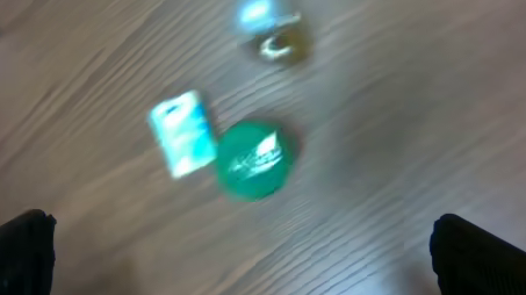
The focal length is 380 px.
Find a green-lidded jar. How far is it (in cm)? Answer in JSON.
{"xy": [257, 157], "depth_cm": 30.9}
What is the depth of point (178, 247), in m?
0.42
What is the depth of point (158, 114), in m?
0.39
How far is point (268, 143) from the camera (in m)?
0.31
